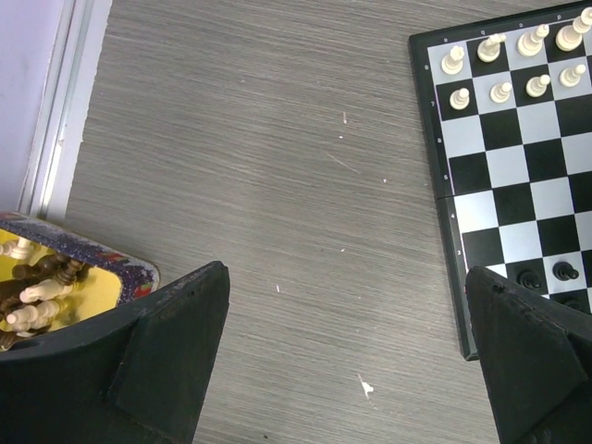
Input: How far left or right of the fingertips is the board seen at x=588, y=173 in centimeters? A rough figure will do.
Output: Right 20 centimeters
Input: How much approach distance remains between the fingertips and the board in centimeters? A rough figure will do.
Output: 16 centimeters
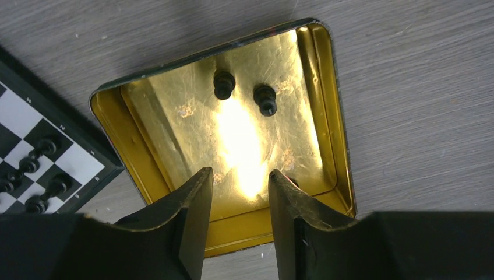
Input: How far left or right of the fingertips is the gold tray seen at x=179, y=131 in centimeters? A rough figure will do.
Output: Left 6 centimeters
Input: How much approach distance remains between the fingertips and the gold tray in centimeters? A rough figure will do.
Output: 8 centimeters
